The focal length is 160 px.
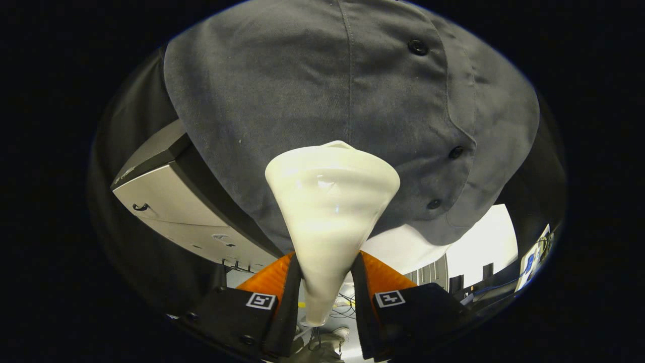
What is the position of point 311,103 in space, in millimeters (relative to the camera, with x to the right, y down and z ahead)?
(-12, -75, 113)

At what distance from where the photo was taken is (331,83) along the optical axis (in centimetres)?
10.0

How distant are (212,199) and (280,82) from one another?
0.19m

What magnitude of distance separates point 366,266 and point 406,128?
0.424 feet

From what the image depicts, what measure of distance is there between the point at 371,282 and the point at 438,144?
0.14 m

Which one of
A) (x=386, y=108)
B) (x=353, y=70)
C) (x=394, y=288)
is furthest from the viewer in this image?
(x=386, y=108)

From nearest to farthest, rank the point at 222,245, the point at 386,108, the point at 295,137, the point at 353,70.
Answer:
the point at 353,70 → the point at 386,108 → the point at 295,137 → the point at 222,245

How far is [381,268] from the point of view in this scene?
0.315ft

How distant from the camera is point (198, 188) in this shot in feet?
0.53

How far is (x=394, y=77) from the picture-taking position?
0.09m

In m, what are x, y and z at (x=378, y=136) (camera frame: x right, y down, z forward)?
(0.044, -0.050, 0.129)

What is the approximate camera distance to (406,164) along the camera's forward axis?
0.471 ft

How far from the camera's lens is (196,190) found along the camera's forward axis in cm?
16.0

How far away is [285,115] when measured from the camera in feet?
0.39

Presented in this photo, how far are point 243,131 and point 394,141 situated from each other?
5.25 inches

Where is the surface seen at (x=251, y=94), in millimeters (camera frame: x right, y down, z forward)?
(-61, -87, 103)

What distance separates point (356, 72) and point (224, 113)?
0.374 ft

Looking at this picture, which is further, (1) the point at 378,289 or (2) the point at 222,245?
(2) the point at 222,245

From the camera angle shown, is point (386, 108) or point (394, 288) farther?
point (386, 108)

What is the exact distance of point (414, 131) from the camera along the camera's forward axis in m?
0.12

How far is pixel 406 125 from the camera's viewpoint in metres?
0.12

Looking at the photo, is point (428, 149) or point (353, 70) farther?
point (428, 149)

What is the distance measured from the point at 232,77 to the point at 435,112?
17.3 cm
